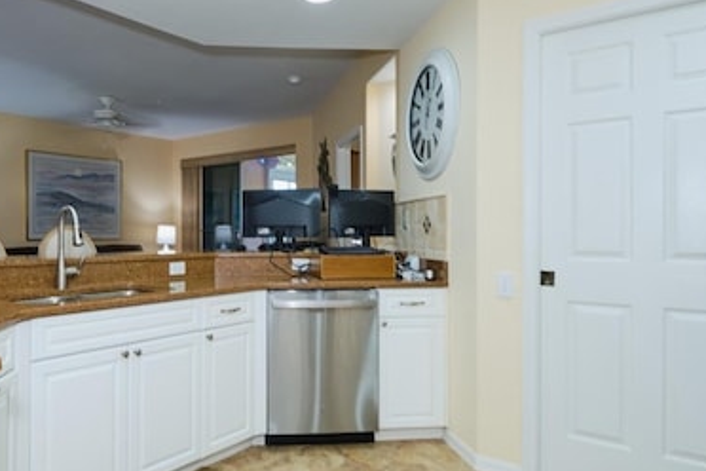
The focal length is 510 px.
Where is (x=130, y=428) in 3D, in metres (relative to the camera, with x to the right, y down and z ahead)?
(-0.92, 0.79, 1.96)

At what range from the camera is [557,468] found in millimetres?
2399

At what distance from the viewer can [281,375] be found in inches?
104

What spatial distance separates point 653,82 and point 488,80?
638 millimetres

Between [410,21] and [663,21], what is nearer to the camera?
[663,21]

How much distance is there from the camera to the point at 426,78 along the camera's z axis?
9.96 feet

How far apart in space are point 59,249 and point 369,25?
2.13 metres

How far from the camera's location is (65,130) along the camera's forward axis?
6207 millimetres

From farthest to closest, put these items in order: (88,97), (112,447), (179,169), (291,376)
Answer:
1. (179,169)
2. (88,97)
3. (291,376)
4. (112,447)

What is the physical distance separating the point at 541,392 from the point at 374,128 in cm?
241

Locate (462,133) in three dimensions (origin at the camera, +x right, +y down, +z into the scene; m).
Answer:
(0.52, -0.51, 2.66)

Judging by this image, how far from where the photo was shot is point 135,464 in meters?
1.98

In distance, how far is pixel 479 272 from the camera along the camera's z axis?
8.27 feet

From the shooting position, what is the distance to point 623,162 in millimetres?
2293

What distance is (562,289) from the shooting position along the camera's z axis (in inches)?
94.6

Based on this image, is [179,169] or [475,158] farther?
[179,169]

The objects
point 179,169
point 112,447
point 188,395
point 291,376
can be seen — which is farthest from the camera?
point 179,169

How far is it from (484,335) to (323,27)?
195 cm

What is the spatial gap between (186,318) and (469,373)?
1412 mm

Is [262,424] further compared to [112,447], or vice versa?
[262,424]

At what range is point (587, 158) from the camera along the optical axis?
2353 millimetres

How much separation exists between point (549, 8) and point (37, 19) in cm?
309

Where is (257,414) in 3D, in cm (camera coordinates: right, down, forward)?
(-51, 94, 259)
